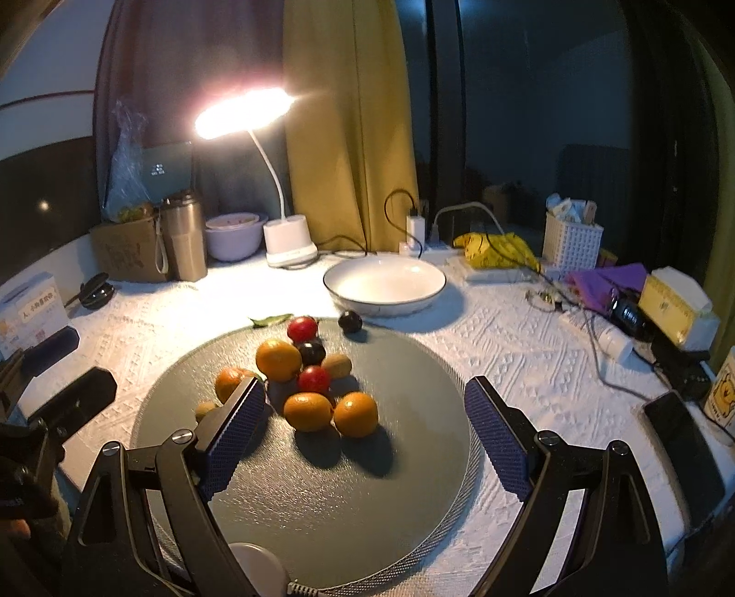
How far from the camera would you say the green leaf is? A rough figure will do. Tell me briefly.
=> Maybe 36 centimetres.
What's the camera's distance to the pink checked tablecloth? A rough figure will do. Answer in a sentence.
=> I can't see the pink checked tablecloth here.
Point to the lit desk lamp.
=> (287,239)
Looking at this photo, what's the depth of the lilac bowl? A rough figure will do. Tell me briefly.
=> Depth: 51 centimetres.
